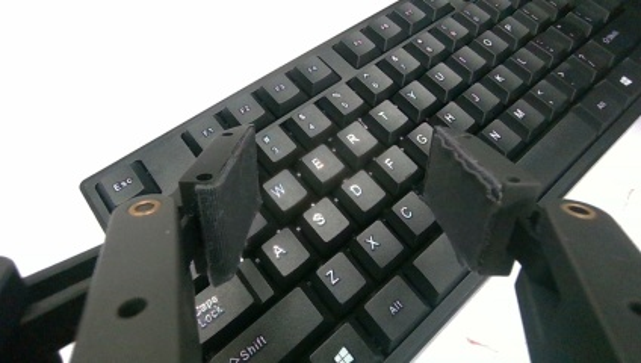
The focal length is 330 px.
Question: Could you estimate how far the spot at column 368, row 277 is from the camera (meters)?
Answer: roughly 0.116 metres

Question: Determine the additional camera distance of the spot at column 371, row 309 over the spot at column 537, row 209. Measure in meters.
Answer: roughly 0.042 metres

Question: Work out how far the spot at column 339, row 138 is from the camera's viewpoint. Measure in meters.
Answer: roughly 0.137 metres

